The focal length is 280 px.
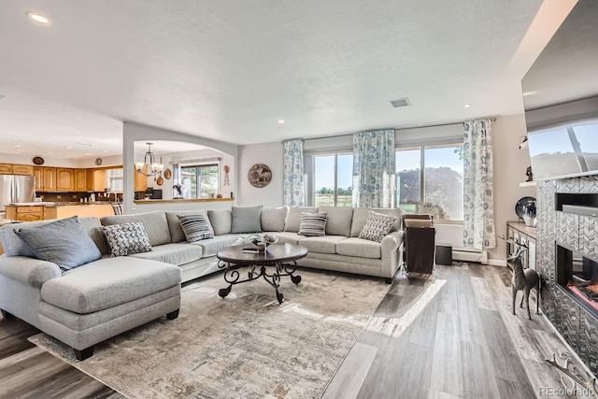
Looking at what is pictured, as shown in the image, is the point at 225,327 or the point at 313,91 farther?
the point at 313,91

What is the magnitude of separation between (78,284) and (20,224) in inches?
46.0

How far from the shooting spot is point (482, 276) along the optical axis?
13.3 feet

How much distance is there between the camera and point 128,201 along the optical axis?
482cm

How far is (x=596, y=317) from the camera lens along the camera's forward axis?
67.8 inches

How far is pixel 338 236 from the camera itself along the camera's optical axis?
4.58 m

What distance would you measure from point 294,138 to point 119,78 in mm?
3941

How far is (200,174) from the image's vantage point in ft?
28.4

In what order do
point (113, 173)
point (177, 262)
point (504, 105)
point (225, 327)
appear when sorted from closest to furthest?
1. point (225, 327)
2. point (177, 262)
3. point (504, 105)
4. point (113, 173)

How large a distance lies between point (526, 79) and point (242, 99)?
123 inches

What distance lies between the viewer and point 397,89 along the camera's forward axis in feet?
11.2

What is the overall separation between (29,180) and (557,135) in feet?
37.6

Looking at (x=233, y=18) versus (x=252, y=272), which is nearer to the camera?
(x=233, y=18)

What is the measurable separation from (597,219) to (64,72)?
4.80 metres

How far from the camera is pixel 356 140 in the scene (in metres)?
5.75

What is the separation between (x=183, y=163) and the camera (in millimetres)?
8750

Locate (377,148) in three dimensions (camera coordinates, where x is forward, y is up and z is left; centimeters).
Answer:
(552, 103, -157)

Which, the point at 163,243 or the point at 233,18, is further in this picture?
the point at 163,243

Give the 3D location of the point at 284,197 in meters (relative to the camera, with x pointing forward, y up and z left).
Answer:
(6.73, 0.05, 0.35)

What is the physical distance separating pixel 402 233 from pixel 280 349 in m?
2.77

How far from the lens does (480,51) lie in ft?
8.30

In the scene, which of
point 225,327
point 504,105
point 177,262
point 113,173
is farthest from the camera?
point 113,173

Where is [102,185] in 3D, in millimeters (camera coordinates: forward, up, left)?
(9500, 484, 6790)
